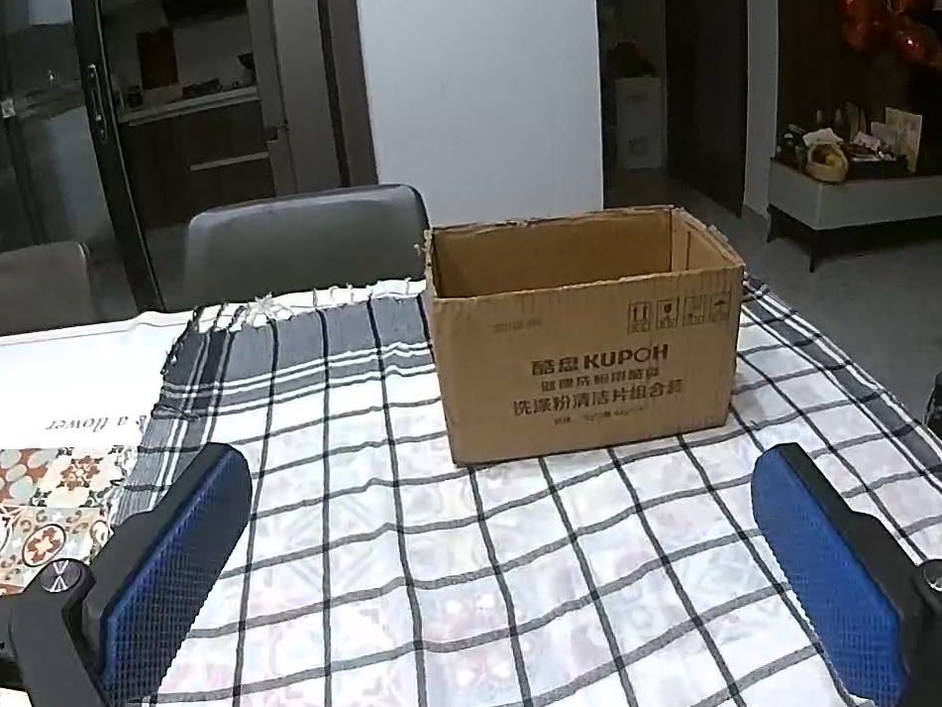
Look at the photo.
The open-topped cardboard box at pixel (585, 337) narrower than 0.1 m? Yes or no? No.
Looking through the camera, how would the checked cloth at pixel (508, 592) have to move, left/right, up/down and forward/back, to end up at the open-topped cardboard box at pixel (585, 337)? 0.056 m to the right, 0.162 m up, 0.073 m forward.
